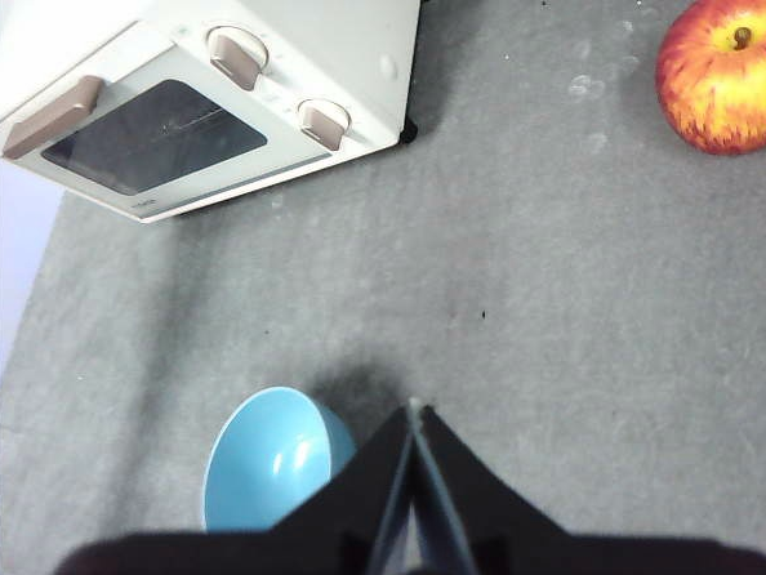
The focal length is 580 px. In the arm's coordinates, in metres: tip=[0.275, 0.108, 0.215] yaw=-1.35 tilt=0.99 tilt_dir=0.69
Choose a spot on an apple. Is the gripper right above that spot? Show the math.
Apple: pixel (738, 75)
Where the gripper would land: (649, 521)
Offset right in the picture ≈ 0.088 m
Offset up in the picture ≈ 0.184 m
Picture right, in the arm's axes = (cos(yaw), sin(yaw)) = (cos(-1.35), sin(-1.35)) = (0.219, -0.976)
Picture up, in the arm's axes = (-sin(yaw), cos(yaw)) = (0.976, 0.219)
Move = offset right · picture right + offset up · picture up = 0.088 · (0.219, -0.976) + 0.184 · (0.976, 0.219) = (0.199, -0.046) m
New position = tip + move = (0.275, 0.108) + (0.199, -0.046) = (0.474, 0.062) m
Distance to move = √(0.199² + (-0.046)²) = 0.204 m
Lined up (within 0.02 m)? 0.204 ≥ 0.02, so no
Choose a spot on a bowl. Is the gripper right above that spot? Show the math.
Bowl: pixel (276, 460)
Where the gripper would land: (649, 521)
Offset right in the picture ≈ -0.259 m
Offset up in the picture ≈ 0.056 m
Picture right, in the arm's axes = (cos(yaw), sin(yaw)) = (cos(-1.35), sin(-1.35)) = (0.219, -0.976)
Picture up, in the arm's axes = (-sin(yaw), cos(yaw)) = (0.976, 0.219)
Move = offset right · picture right + offset up · picture up = -0.259 · (0.219, -0.976) + 0.056 · (0.976, 0.219) = (-0.002, 0.265) m
New position = tip + move = (0.275, 0.108) + (-0.002, 0.265) = (0.273, 0.373) m
Distance to move = √((-0.002)² + 0.265²) = 0.265 m
Lined up (within 0.02 m)? 0.265 ≥ 0.02, so no
